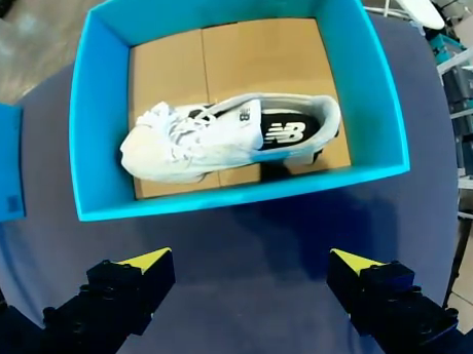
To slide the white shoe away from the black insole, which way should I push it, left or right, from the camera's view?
left
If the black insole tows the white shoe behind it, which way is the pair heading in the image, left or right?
right
